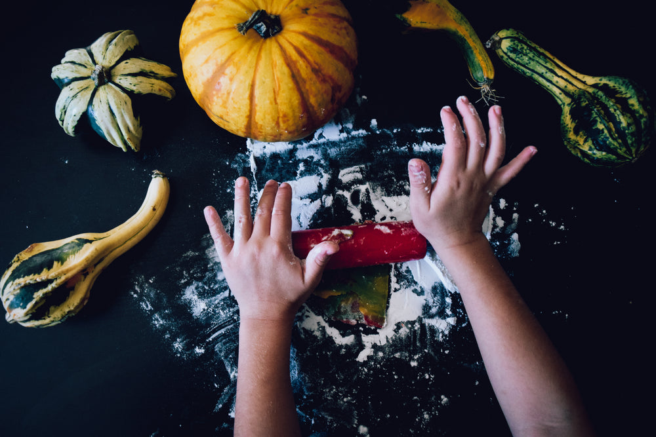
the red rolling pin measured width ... 36 millimeters
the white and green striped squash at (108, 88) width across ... 104 millimeters
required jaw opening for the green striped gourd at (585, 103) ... 69 millimeters
